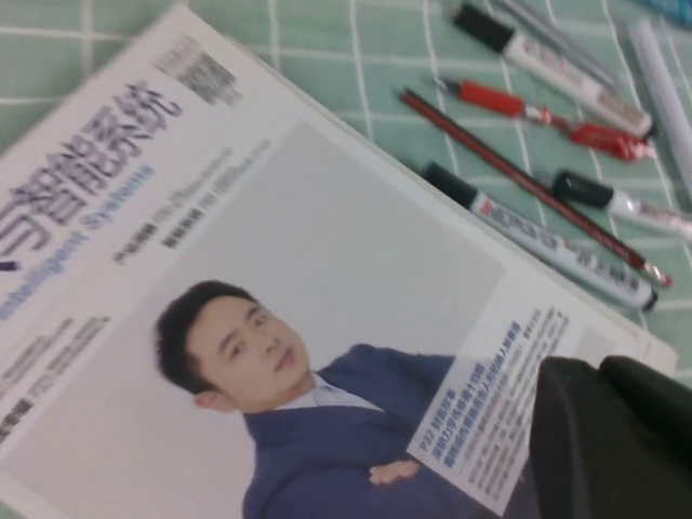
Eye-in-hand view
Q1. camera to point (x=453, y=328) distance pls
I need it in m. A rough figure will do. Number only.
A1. 0.31

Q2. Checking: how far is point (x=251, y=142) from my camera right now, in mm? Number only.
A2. 312

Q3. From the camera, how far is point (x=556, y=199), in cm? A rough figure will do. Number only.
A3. 36

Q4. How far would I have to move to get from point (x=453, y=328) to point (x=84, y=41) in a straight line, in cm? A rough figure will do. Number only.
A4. 23

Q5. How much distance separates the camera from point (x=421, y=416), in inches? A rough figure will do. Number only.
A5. 11

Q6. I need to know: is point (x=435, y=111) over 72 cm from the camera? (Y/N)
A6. N

